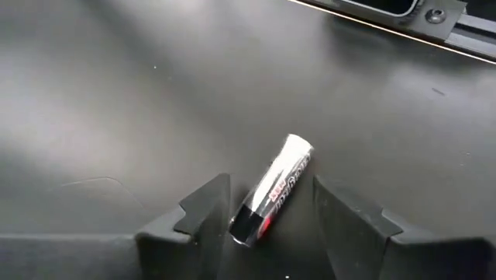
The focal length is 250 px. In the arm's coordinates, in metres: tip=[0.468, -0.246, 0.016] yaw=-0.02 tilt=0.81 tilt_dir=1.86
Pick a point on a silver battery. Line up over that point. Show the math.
Silver battery: at (276, 189)
Spot straight below the gripper: (273, 186)
Offset right in the image ≈ 0.003 m
Offset up in the image ≈ -0.003 m
Image right, in the arm's axes = (cos(yaw), sin(yaw)) = (cos(-0.02), sin(-0.02)) = (1.000, -0.020)
Image up, in the arm's axes = (-sin(yaw), cos(yaw)) = (0.020, 1.000)
Move = offset right × image right + offset up × image up = 0.003 × (1.000, -0.020) + (-0.003) × (0.020, 1.000) = (0.003, -0.003) m
New position = tip + move = (0.468, -0.246) + (0.003, -0.003) = (0.471, -0.249) m
Length of the move = √(0.003² + (-0.003)²) = 0.004 m
Lined up already (within 0.02 m)? 0.004 < 0.02, so yes
